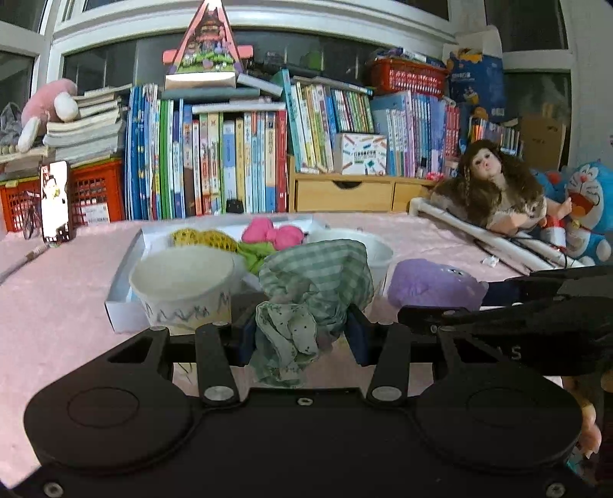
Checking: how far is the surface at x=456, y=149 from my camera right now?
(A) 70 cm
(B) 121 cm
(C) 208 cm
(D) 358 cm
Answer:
A
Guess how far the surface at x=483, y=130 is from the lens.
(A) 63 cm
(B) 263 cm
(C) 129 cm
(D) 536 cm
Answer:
A
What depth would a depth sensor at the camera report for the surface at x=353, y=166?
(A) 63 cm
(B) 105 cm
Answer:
A
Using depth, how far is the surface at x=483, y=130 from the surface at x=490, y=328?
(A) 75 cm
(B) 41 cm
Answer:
A
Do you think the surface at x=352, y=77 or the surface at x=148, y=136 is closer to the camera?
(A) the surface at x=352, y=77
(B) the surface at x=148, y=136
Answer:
B
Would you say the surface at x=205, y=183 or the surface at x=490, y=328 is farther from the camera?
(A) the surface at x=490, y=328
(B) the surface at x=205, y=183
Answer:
B
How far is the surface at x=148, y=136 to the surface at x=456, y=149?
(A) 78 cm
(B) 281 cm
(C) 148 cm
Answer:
A
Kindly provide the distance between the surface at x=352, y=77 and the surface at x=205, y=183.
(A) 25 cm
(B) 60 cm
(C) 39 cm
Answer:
B
